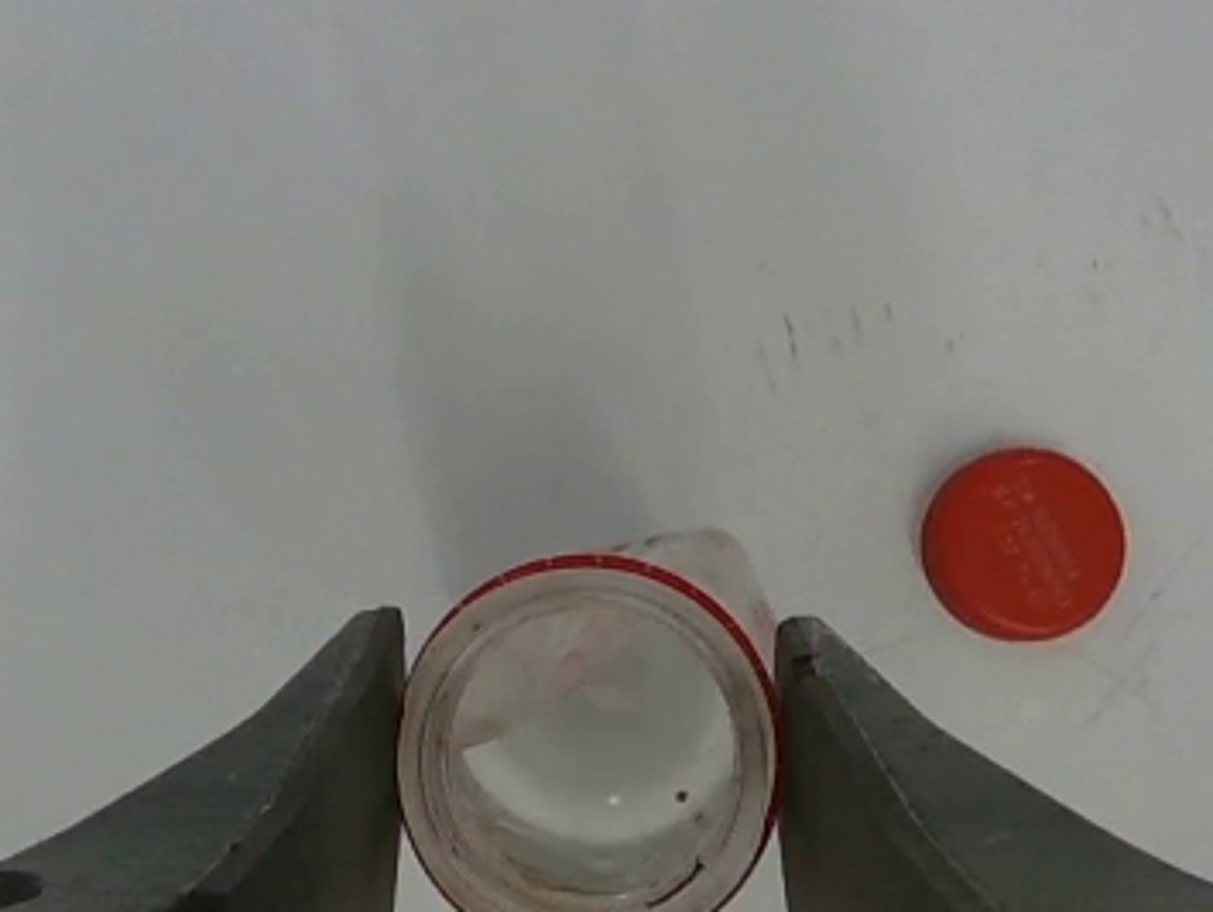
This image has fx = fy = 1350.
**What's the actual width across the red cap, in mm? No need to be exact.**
40 millimetres

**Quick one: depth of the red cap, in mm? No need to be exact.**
271 millimetres

